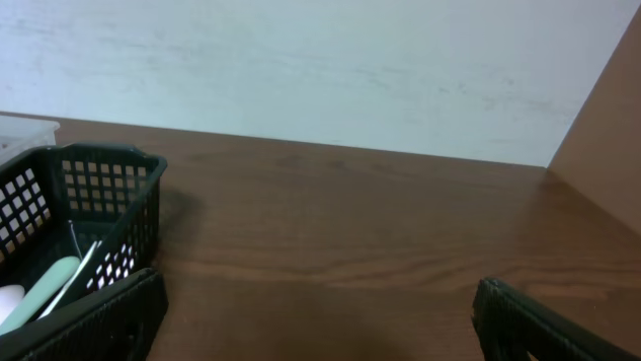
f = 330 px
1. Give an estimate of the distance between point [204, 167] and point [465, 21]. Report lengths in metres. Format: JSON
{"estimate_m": 0.479}
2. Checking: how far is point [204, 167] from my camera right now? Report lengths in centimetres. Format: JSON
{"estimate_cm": 48.9}
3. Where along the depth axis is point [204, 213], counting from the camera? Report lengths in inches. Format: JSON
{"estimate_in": 15.6}
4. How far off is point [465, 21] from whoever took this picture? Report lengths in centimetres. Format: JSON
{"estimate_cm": 53.6}
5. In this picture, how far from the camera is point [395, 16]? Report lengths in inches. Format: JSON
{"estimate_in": 20.6}
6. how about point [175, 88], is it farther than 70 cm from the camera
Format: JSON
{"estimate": false}
